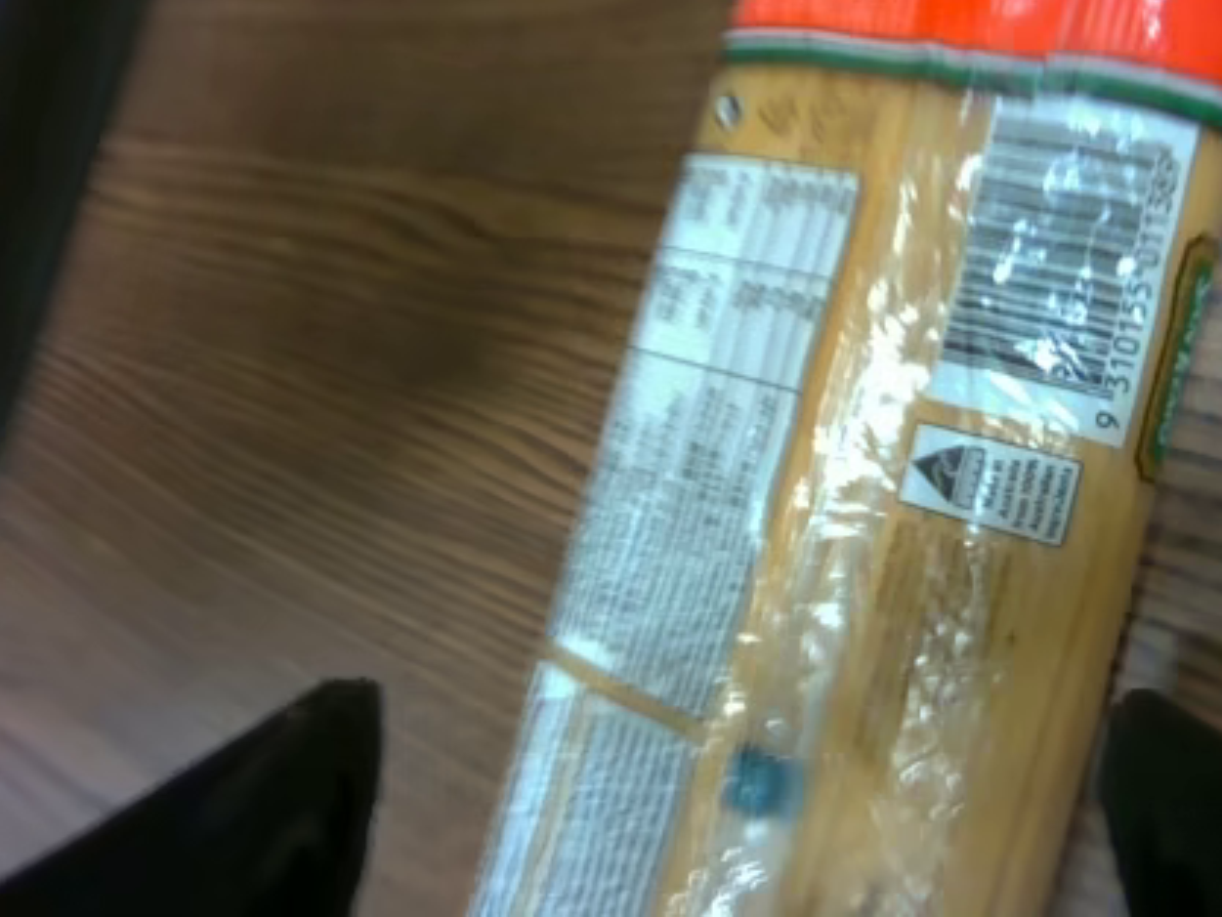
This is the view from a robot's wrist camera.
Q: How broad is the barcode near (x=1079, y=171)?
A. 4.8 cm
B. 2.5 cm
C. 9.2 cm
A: B
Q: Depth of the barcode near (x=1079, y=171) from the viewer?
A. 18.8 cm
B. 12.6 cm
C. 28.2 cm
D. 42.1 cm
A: B
